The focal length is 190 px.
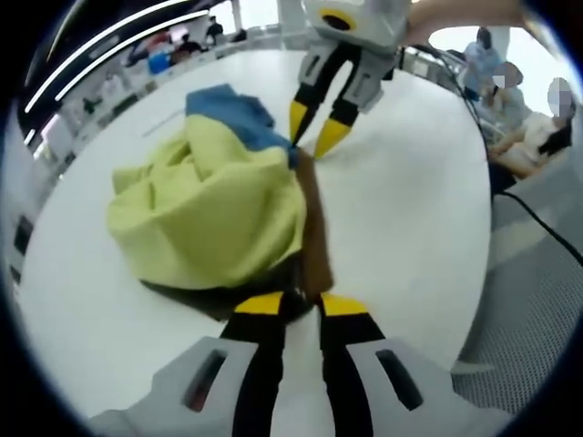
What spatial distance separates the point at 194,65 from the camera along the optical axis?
58.20 inches

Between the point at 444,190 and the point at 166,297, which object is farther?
the point at 444,190

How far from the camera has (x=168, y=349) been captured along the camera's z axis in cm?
9.7

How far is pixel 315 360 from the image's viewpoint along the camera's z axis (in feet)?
0.32

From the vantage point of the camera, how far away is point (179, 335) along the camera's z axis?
0.10 metres

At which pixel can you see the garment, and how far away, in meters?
[209,206], 0.097 meters

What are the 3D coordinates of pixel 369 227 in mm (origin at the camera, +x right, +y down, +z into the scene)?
(58, 12, 153)

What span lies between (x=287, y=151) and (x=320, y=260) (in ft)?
0.36

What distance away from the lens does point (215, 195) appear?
0.10m

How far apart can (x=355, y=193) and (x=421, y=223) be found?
6.9 centimetres

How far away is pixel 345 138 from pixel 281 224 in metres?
0.15

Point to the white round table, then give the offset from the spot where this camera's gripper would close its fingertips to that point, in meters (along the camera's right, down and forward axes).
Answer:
(401, 209), offset (0.096, -0.053, 0.036)

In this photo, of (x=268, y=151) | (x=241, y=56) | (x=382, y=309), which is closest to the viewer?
(x=382, y=309)

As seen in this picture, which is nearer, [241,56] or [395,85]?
[395,85]

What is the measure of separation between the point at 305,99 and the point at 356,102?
0.168 feet

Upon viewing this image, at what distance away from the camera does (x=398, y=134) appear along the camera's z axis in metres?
0.23

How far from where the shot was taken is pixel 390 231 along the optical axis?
0.15 meters

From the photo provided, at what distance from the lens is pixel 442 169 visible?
0.19 m

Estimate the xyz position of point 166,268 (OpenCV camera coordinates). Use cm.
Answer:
(-8.0, 3.3, 9.3)

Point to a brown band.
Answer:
(314, 228)
